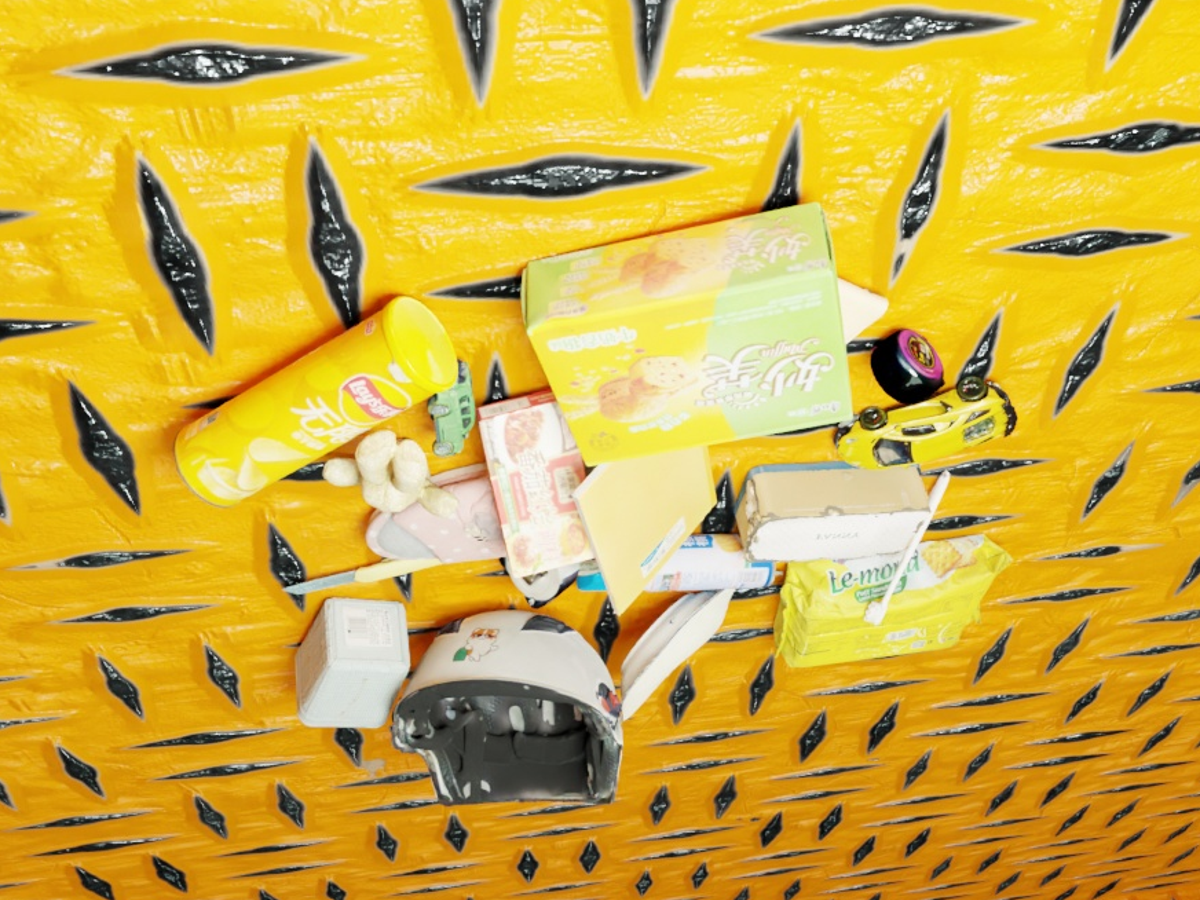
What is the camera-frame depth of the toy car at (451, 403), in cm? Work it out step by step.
Edge pixels: (463, 361), (440, 457)
Real size parallel to the image plane: about 7.4 cm
Size in pixels = sqrt((463 - 440)^2 + (457 - 361)^2) = 99 px
Focal length: about 1260 px
Depth = focal length * real size / size in pixels = 1260 * 7.4 / 99 = 94.2 cm
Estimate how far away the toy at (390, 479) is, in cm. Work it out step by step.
Edge pixels: (344, 457), (450, 517)
Real size parallel to the image plane: about 9.3 cm
Size in pixels = sqrt((450 - 344)^2 + (517 - 457)^2) = 122 px
Depth = focal length * real size / size in pixels = 1260 * 9.3 / 122 = 96.0 cm
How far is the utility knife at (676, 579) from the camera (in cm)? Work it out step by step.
Edge pixels: (576, 585), (778, 576)
Real size parallel to the image plane: about 20.4 cm
Size in pixels = sqrt((778 - 576)^2 + (585 - 576)^2) = 202 px
Depth = focal length * real size / size in pixels = 1260 * 20.4 / 202 = 127.2 cm
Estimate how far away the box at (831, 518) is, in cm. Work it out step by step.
Edge pixels: (735, 515), (928, 508)
Real size parallel to the image plane: about 17.9 cm
Size in pixels = sqrt((928 - 735)^2 + (515 - 508)^2) = 193 px
Depth = focal length * real size / size in pixels = 1260 * 17.9 / 193 = 116.9 cm
